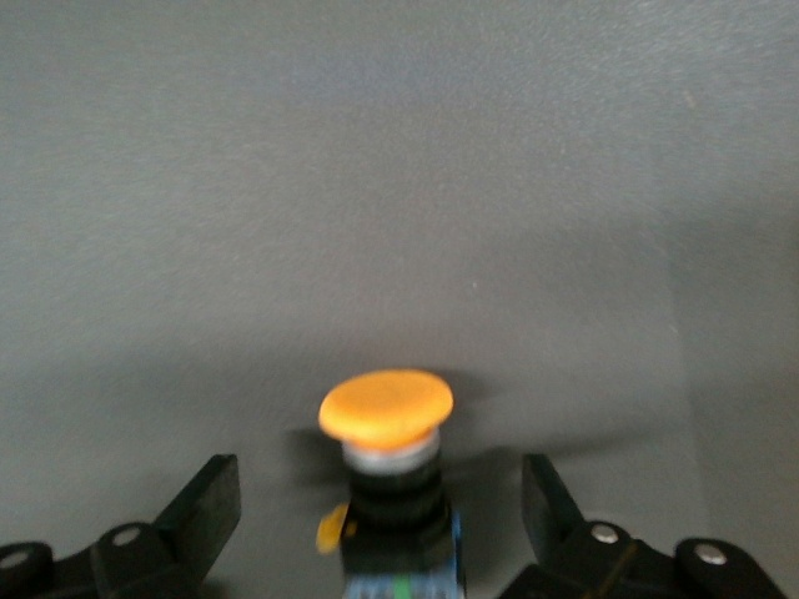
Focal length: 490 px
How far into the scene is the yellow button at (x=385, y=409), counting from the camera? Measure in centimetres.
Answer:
Its depth is about 14.4cm.
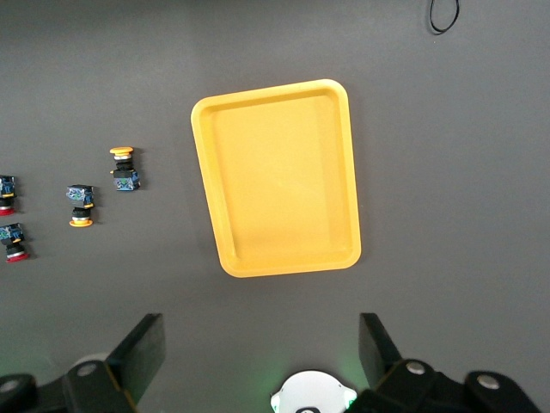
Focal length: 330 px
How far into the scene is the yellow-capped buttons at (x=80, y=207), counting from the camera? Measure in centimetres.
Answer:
Its depth is about 64.7cm.
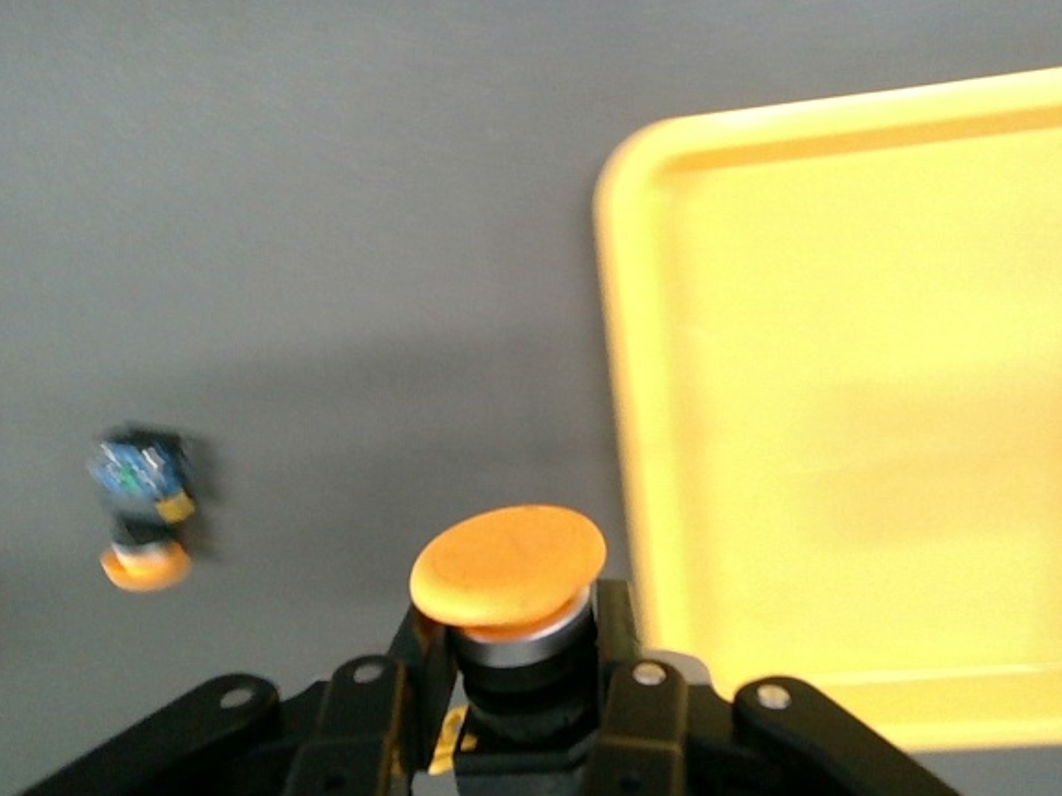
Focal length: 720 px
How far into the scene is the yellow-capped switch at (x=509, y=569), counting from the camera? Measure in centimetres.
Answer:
Its depth is about 14.1cm.
